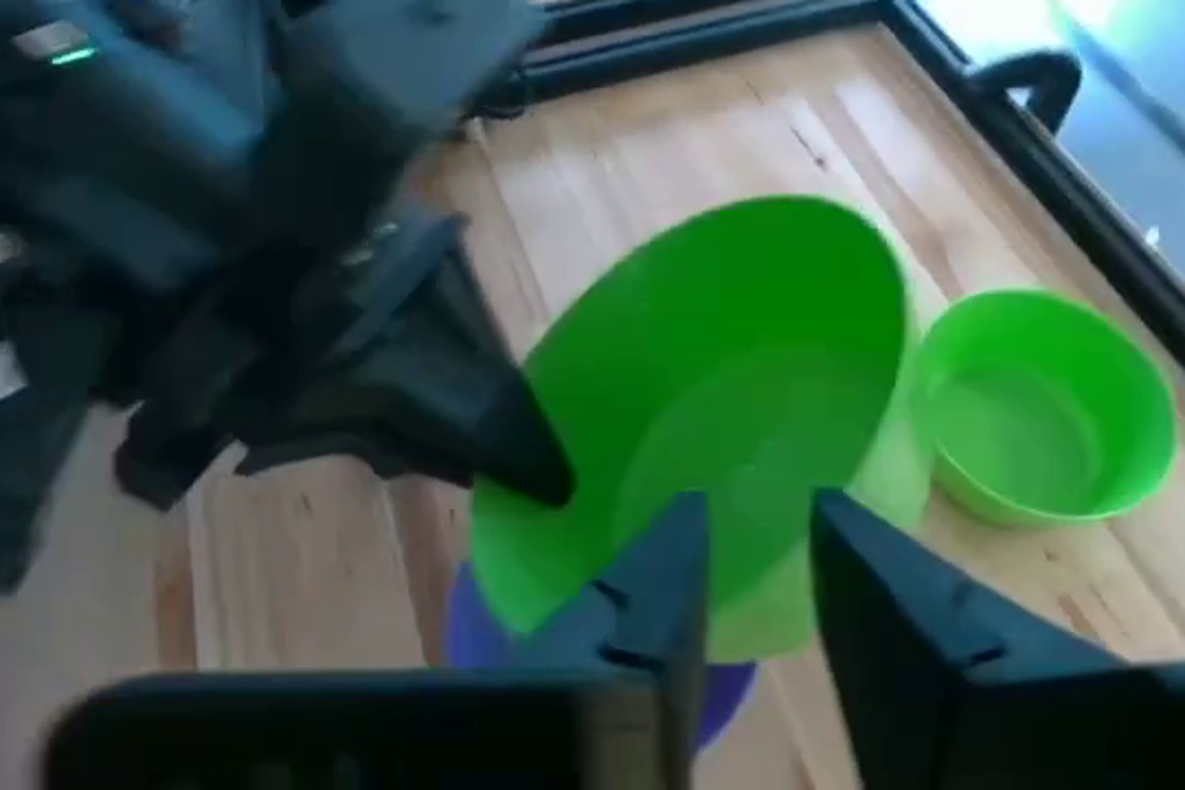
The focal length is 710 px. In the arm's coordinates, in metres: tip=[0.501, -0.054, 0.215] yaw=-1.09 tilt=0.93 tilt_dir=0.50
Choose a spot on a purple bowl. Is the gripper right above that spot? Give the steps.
Purple bowl: at (477, 639)
Spot straight below the gripper: (759, 552)
Error right in the image ≈ -0.094 m
Error up in the image ≈ 0.022 m (as if seen from straight overhead; perspective puts the point's pixel below the landing spot)
Image right, in the arm's axes = (cos(yaw), sin(yaw)) = (cos(-1.09), sin(-1.09)) = (0.462, -0.887)
Image up, in the arm's axes = (-sin(yaw), cos(yaw)) = (0.887, 0.462)
Move = error right * image right + error up * image up = -0.094 * (0.462, -0.887) + 0.022 * (0.887, 0.462) = (-0.024, 0.094) m
New position = tip + move = (0.501, -0.054) + (-0.024, 0.094) = (0.477, 0.040) m
Length of the move = sqrt((-0.024)^2 + 0.094^2) = 0.097 m
Lined up (within 0.02 m)? 0.097 >= 0.02, so no
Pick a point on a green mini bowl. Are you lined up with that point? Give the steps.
Green mini bowl: at (1047, 409)
Spot straight below the gripper: (759, 552)
Error right in the image ≈ 0.166 m
Error up in the image ≈ 0.149 m
Image right, in the arm's axes = (cos(yaw), sin(yaw)) = (cos(-1.09), sin(-1.09)) = (0.462, -0.887)
Image up, in the arm's axes = (-sin(yaw), cos(yaw)) = (0.887, 0.462)
Move = error right * image right + error up * image up = 0.166 * (0.462, -0.887) + 0.149 * (0.887, 0.462) = (0.209, -0.078) m
New position = tip + move = (0.501, -0.054) + (0.209, -0.078) = (0.710, -0.132) m
Length of the move = sqrt(0.209^2 + (-0.078)^2) = 0.223 m
Lined up (within 0.02 m)? 0.223 >= 0.02, so no
